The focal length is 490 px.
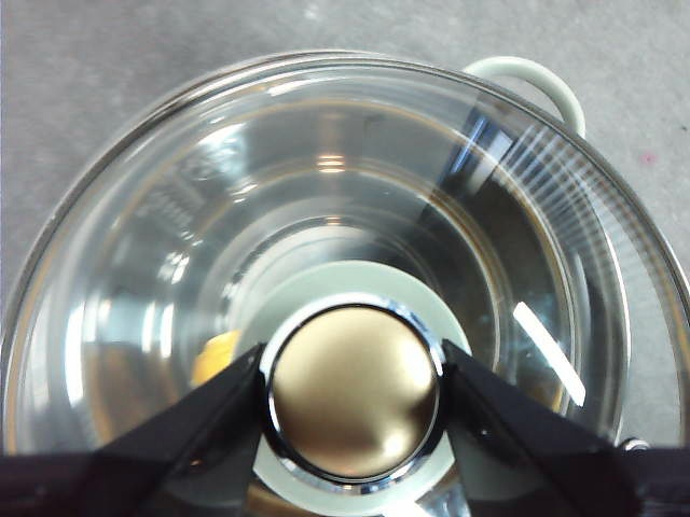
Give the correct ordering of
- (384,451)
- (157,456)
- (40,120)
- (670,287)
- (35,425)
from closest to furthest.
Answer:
(157,456)
(384,451)
(35,425)
(670,287)
(40,120)

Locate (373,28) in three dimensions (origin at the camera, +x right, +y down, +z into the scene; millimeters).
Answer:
(15, -173, 369)

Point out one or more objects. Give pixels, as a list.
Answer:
- yellow corn [216, 355]

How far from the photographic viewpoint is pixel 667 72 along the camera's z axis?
0.365 metres

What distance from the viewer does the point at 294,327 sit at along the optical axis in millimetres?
108

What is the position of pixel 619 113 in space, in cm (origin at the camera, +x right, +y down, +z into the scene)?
(19.4, -10.7, 36.0)

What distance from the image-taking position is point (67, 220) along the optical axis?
0.148 metres

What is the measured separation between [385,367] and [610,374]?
0.120 m

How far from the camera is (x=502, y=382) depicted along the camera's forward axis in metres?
0.103

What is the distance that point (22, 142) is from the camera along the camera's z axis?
13.81 inches

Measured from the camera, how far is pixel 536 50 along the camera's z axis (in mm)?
368

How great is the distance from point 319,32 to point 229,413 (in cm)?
33.8

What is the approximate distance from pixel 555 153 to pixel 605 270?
48 millimetres

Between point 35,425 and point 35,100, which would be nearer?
point 35,425

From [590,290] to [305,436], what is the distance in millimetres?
132

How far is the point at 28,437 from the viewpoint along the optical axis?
0.142 metres

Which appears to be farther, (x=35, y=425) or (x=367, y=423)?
(x=35, y=425)

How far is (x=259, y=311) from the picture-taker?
124 mm
